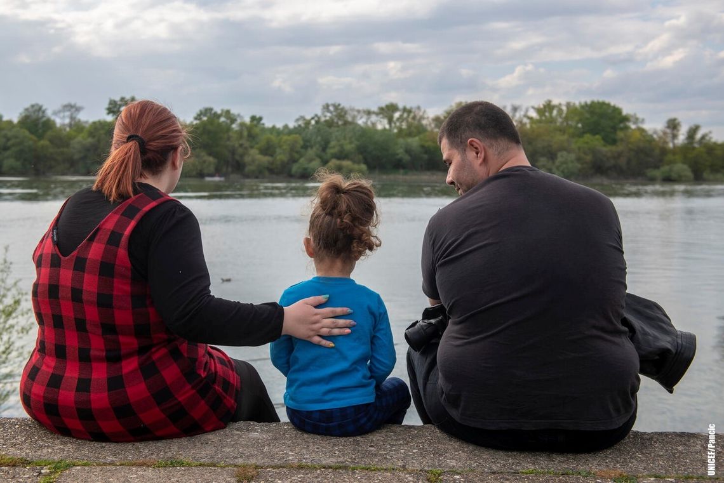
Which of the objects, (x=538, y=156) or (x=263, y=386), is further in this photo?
(x=538, y=156)

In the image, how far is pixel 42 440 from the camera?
2260 millimetres

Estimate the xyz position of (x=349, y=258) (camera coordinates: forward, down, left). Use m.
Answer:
(2.35, 0.06, 0.04)

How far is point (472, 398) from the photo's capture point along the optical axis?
2.14 metres

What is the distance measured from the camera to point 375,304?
2.33 metres

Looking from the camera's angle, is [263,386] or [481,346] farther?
[263,386]

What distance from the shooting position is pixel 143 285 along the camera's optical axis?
210cm

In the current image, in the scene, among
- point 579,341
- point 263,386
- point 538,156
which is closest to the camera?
point 579,341

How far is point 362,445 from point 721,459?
1087 millimetres

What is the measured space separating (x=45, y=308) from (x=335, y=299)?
0.87m

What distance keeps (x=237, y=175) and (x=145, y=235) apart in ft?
224

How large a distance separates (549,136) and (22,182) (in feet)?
167

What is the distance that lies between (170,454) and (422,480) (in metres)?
0.76

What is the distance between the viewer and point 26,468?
6.81 feet

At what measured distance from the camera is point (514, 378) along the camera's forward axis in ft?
6.75

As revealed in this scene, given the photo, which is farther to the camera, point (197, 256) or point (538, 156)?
point (538, 156)

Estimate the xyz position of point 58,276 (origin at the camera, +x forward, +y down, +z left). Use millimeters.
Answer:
(2076, 100, 872)

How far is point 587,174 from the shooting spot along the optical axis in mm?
64438

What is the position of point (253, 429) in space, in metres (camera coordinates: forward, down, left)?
(2.41, 0.63, 0.36)

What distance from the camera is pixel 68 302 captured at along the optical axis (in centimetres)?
207

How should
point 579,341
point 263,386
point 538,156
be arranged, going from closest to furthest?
point 579,341, point 263,386, point 538,156

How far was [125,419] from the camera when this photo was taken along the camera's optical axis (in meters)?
2.17

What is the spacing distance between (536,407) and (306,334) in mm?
718
